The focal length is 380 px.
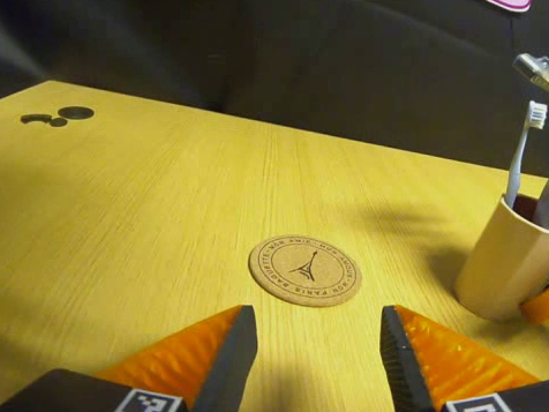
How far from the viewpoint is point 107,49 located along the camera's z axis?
1.643 feet

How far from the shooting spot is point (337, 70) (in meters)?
0.532

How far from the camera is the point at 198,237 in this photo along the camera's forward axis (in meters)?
0.303

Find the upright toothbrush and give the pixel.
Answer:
[514,181]

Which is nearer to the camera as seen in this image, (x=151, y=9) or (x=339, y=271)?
(x=339, y=271)

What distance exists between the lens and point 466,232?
39.4cm

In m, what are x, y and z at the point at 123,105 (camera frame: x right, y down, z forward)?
(-0.241, -0.167, 0.525)

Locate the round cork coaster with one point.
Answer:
(305, 270)

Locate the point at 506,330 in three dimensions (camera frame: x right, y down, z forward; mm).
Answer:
(184, 127, 247)

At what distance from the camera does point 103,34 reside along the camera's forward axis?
1.575ft

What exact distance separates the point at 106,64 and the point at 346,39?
39.2 centimetres

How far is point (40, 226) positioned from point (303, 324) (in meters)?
0.216

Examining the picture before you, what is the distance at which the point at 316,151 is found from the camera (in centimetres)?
54.1

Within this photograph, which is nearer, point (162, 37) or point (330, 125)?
point (162, 37)

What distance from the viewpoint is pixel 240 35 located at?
491mm

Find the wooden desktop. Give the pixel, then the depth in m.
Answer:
[51,232], 0.254 m

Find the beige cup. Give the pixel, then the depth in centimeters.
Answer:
(512, 261), 23.6 centimeters

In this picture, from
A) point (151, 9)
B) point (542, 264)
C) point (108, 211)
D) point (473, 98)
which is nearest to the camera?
point (542, 264)

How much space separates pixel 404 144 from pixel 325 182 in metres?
0.257

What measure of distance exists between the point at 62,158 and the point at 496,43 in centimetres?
66.0

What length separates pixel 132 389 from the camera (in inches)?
3.32
